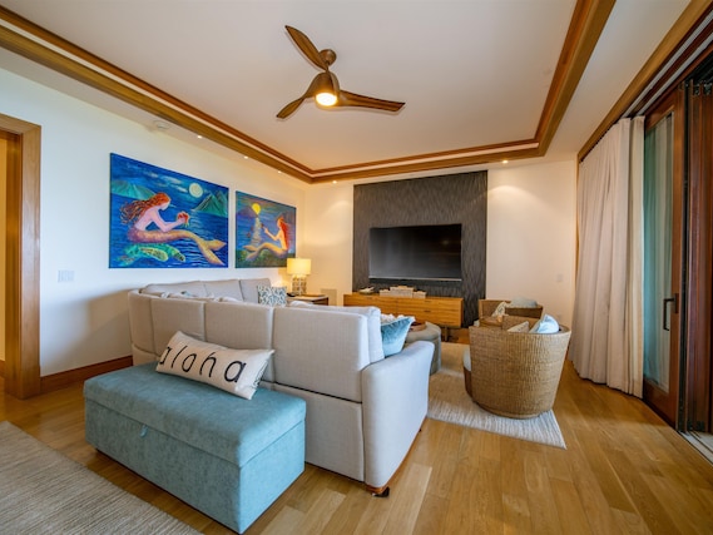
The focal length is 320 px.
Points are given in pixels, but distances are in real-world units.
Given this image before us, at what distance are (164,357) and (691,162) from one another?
3757mm

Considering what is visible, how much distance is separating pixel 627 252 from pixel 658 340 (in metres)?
0.78

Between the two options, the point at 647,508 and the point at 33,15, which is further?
the point at 33,15

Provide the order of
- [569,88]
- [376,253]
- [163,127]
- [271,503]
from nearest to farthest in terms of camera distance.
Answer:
[271,503], [569,88], [163,127], [376,253]

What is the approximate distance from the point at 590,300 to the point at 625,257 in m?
0.63

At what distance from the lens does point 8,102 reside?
2.56 meters

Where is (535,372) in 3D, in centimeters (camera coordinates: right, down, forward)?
(128, 75, 227)

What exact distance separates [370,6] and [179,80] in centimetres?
186

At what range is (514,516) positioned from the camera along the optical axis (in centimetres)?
149

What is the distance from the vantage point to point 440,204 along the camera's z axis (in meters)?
5.14

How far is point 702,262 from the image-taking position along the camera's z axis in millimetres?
2151

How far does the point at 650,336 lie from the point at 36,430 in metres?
4.81

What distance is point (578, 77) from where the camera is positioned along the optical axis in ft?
7.78

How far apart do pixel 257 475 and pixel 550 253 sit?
4.59m

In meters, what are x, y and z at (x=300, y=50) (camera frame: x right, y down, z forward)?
(-0.39, -1.51, 2.22)

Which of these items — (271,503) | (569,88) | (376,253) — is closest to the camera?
(271,503)

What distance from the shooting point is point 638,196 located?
2.75m

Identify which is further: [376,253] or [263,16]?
[376,253]

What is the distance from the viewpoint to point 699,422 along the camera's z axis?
219 cm

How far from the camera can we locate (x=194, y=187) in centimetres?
408

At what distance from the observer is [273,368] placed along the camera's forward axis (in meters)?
1.87

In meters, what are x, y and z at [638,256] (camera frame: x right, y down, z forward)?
(2.45, -0.10, 2.75)

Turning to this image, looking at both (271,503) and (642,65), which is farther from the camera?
(642,65)
